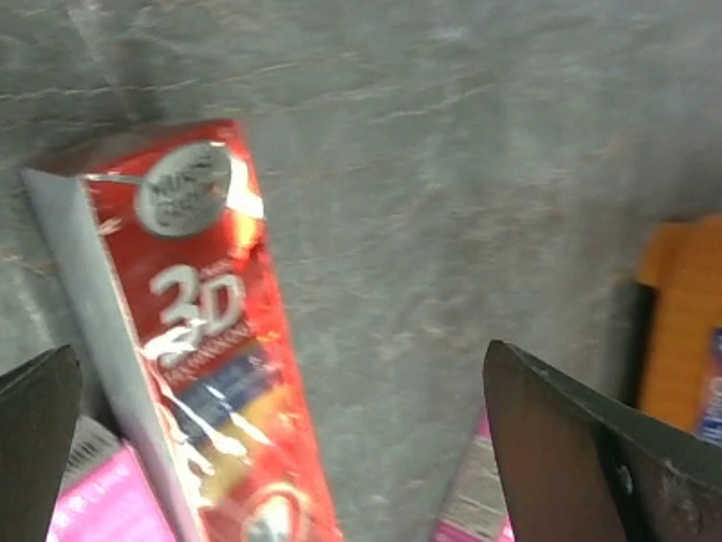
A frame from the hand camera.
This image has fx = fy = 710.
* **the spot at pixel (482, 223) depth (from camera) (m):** 0.399
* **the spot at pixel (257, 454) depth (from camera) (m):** 0.244
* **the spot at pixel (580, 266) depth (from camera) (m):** 0.500
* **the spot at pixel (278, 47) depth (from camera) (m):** 0.272
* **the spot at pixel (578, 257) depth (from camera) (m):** 0.495
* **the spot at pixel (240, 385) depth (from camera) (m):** 0.234
